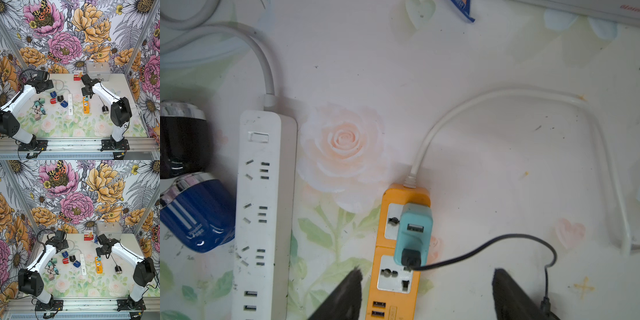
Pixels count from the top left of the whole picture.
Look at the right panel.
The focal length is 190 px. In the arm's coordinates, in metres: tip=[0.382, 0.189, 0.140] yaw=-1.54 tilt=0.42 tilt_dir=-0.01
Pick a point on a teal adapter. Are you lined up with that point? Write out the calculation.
Teal adapter: at (414, 232)
Going straight down, the gripper lands at: (427, 233)
Gap right in the picture ≈ -0.010 m
Gap up in the picture ≈ 0.001 m
Picture right, in the arm's axes = (cos(yaw), sin(yaw)) = (cos(-1.54), sin(-1.54)) = (0.031, -1.000)
Picture up, in the arm's axes = (-sin(yaw), cos(yaw)) = (1.000, 0.031)
Move = gap right × picture right + gap up × picture up = -0.010 × (0.031, -1.000) + 0.001 × (1.000, 0.031) = (0.001, 0.010) m
New position = tip + move = (0.382, 0.189) + (0.001, 0.010) = (0.383, 0.199) m
Length of the move = √(0.001² + 0.010²) = 0.010 m
Lined up (within 0.02 m)? 0.010 < 0.02, so yes
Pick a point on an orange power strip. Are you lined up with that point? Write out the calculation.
Orange power strip: at (379, 250)
Going straight down, the gripper lands at: (427, 233)
Gap right in the picture ≈ -0.048 m
Gap up in the picture ≈ -0.033 m
Picture right, in the arm's axes = (cos(yaw), sin(yaw)) = (cos(-1.54), sin(-1.54)) = (0.031, -1.000)
Picture up, in the arm's axes = (-sin(yaw), cos(yaw)) = (1.000, 0.031)
Move = gap right × picture right + gap up × picture up = -0.048 × (0.031, -1.000) + (-0.033) × (1.000, 0.031) = (-0.034, 0.047) m
New position = tip + move = (0.382, 0.189) + (-0.034, 0.047) = (0.348, 0.236) m
Length of the move = √((-0.034)² + 0.047²) = 0.058 m
Lined up (within 0.02 m)? 0.058 ≥ 0.02, so no
